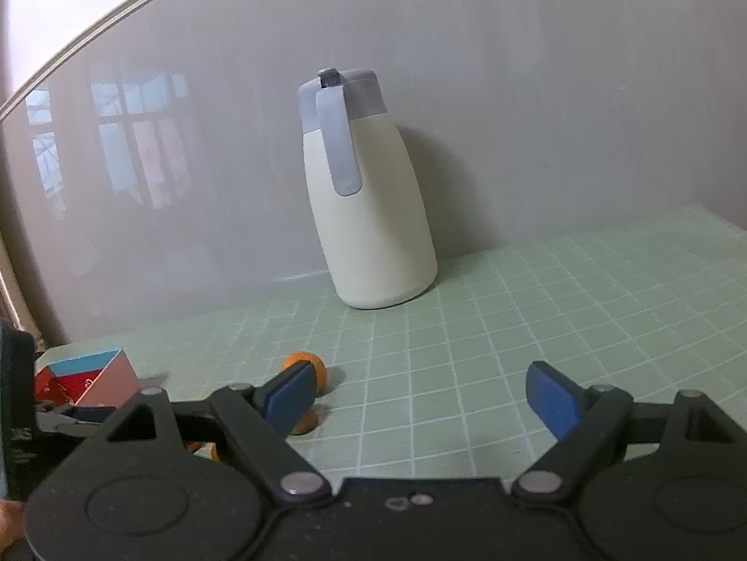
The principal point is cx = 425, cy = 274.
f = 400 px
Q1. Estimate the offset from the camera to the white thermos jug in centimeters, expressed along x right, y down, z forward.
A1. (-3.9, -5.0, 41.5)

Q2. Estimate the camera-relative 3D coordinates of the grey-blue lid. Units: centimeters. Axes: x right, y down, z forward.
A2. (-6.0, -17.8, 38.5)

